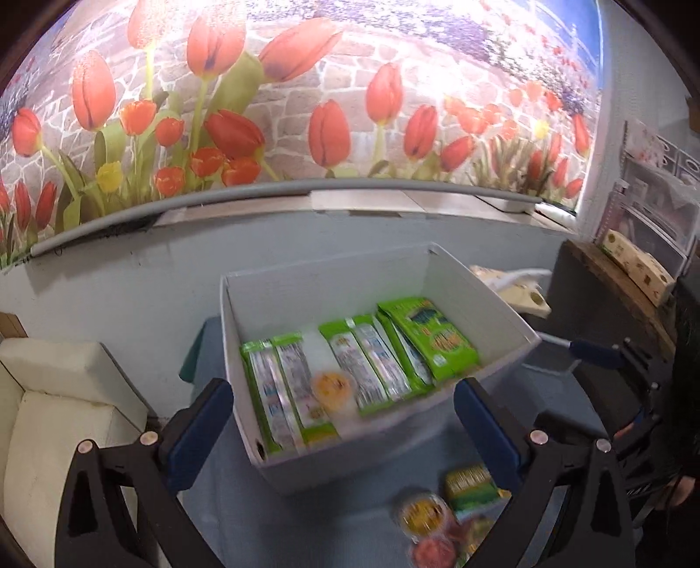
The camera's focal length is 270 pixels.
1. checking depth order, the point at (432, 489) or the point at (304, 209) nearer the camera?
The point at (432, 489) is closer to the camera.
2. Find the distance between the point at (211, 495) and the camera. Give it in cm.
It's 18.8 centimeters away.
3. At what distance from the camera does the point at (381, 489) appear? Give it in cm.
The depth is 21.5 centimeters.
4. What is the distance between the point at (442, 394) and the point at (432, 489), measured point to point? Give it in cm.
The distance is about 13.1 centimeters.
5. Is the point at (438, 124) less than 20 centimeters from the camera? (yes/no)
no
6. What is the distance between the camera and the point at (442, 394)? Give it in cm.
The camera is 17.6 centimeters from the point at (442, 394).
